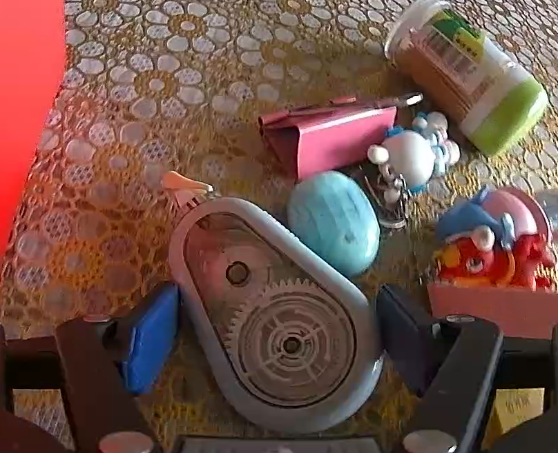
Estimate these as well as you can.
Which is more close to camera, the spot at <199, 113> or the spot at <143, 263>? The spot at <143, 263> is nearer.
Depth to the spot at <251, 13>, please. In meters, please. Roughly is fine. The depth is 0.26 meters.
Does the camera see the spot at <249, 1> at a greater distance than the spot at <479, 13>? nope
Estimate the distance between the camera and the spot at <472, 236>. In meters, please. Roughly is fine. Around 0.18 meters.
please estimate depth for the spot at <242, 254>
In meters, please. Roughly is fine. Roughly 0.15 meters.
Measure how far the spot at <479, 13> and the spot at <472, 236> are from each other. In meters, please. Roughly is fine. Estimated: 0.22 meters.
